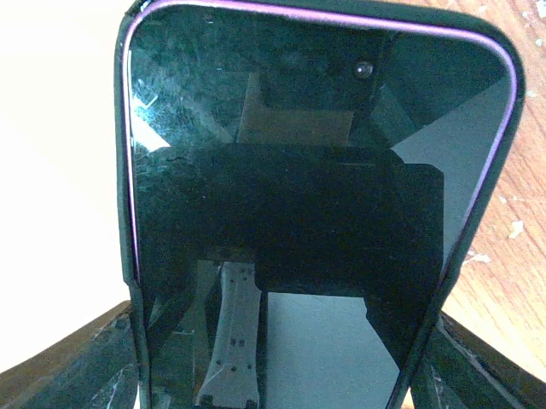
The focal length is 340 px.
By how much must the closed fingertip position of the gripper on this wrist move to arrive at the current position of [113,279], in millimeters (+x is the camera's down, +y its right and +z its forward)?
(3, -74, 56)

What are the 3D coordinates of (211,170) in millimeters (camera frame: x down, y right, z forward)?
(-7, -13, 68)

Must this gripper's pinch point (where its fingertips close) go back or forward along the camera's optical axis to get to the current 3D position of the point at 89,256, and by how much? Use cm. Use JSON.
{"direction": "forward", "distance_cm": 5.4}

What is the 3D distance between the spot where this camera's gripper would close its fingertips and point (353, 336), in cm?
2.2

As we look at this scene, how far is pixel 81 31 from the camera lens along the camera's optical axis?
0.422 feet

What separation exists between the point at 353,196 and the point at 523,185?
0.098 m

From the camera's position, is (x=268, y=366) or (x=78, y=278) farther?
(x=78, y=278)

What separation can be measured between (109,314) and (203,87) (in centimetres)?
5.7

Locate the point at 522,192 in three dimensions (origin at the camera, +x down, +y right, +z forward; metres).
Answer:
(-0.004, 0.097, 0.128)

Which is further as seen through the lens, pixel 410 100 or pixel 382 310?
pixel 382 310

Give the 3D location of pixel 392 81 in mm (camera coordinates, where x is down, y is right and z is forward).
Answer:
(-22, 22, 61)

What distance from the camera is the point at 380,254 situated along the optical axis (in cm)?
7.6

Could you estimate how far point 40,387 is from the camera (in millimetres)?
54

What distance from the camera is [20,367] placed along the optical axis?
56mm

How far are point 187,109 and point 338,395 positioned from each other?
8.6cm

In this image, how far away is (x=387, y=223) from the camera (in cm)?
7.3

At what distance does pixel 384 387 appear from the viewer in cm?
9.2

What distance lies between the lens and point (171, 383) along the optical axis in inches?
3.39

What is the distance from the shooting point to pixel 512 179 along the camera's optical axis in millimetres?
128

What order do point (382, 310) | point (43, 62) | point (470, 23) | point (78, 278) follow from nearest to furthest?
1. point (470, 23)
2. point (382, 310)
3. point (43, 62)
4. point (78, 278)

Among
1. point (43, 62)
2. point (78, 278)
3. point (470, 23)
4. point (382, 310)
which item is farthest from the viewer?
point (78, 278)

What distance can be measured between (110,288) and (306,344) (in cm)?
10.7

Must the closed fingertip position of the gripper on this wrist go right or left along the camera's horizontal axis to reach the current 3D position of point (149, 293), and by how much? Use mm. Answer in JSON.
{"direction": "left", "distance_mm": 30}

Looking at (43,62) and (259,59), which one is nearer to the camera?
(259,59)

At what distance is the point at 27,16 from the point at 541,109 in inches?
7.81

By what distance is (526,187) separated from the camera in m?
0.128
